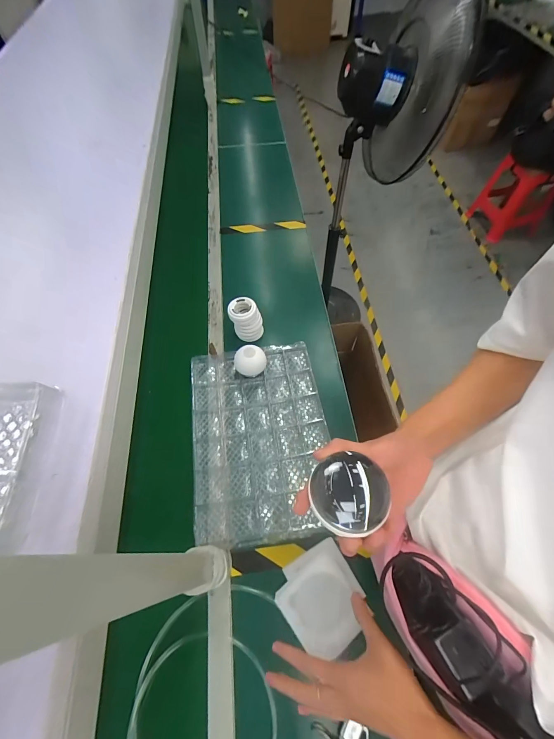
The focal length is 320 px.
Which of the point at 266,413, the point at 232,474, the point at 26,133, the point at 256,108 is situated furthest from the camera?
the point at 256,108

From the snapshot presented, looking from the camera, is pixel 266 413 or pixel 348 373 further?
pixel 348 373

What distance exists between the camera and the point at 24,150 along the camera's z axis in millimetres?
1270

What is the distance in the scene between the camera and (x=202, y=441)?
73.4 cm

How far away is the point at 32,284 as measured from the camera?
1427 millimetres

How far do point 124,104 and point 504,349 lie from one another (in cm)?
172.1

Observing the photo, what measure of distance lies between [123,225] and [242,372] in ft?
4.197

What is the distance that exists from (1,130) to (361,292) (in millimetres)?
1860

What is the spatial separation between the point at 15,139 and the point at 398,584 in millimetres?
1854

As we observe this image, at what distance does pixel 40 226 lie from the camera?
1388 millimetres

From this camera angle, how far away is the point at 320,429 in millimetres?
739

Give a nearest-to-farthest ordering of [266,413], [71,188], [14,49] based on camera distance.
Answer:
1. [266,413]
2. [14,49]
3. [71,188]

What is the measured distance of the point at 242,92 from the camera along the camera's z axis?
67.49 inches

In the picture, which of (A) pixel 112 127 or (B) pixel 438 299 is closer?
(A) pixel 112 127

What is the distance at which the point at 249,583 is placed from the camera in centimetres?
60.4

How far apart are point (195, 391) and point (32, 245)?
1.209 meters

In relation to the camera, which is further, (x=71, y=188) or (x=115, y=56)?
(x=71, y=188)

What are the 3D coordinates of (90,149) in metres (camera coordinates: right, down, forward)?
(-0.808, -0.955, 1.381)

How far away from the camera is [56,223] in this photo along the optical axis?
4.684 ft

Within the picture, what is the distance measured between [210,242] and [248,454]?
0.775m

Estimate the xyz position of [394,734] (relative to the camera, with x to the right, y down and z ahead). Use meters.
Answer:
(0.122, 0.379, 0.331)

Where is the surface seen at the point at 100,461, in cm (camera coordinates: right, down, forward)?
(-15.9, 8.3, 28.7)

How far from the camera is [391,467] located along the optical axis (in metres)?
0.349
